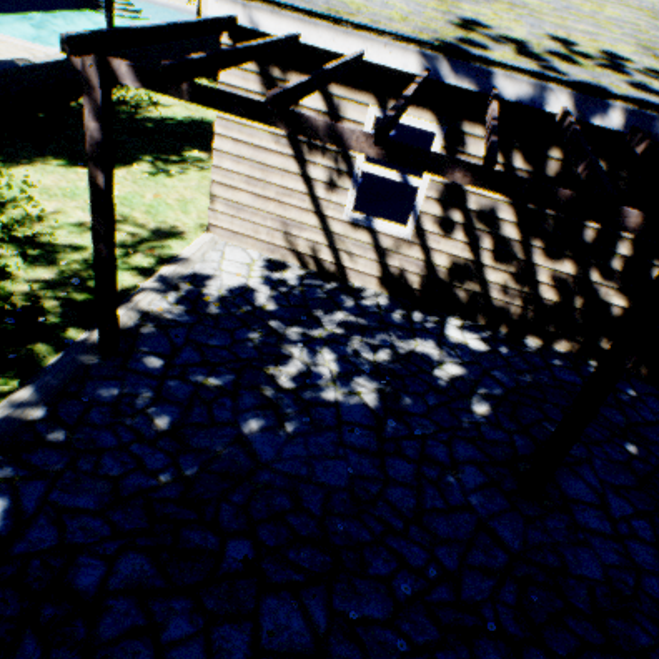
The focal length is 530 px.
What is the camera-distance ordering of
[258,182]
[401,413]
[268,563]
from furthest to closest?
[258,182] → [401,413] → [268,563]

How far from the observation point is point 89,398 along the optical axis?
5356 millimetres

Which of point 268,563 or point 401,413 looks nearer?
point 268,563

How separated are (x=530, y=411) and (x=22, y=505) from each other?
18.2 feet

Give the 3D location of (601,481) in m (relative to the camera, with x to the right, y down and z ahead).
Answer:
(3.03, 1.70, 5.92)

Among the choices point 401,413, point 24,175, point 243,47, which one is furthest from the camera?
point 24,175

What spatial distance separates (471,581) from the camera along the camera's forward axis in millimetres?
4593

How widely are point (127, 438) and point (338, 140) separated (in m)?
3.33

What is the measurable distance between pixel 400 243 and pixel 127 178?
5.27 metres

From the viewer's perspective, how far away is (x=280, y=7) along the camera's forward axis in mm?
6224

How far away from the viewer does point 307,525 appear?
4.71 m

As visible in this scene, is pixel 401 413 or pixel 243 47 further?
pixel 401 413

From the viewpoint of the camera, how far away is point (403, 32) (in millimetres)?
6076

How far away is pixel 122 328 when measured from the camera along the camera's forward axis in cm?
630

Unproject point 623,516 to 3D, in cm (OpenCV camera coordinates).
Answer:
(308, 196, 556)

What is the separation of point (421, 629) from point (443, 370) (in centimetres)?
345

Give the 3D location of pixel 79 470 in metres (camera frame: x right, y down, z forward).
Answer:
(-2.21, 1.24, 4.68)

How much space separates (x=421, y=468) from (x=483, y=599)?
138 centimetres

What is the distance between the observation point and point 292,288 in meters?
7.83

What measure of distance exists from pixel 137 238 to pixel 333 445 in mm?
4659

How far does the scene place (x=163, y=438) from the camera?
515 cm

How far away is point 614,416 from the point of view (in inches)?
273

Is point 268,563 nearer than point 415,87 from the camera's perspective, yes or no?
Yes
